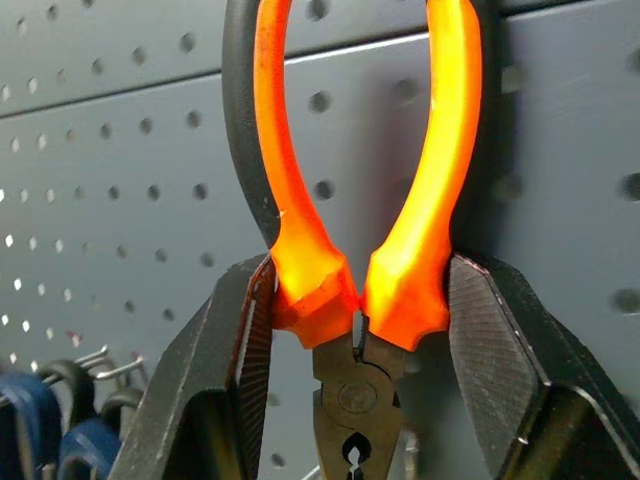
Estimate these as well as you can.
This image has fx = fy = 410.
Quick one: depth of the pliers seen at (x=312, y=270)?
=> 0.083 meters
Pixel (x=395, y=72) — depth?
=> 0.096 meters
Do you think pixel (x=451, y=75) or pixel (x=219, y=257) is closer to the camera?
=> pixel (x=451, y=75)
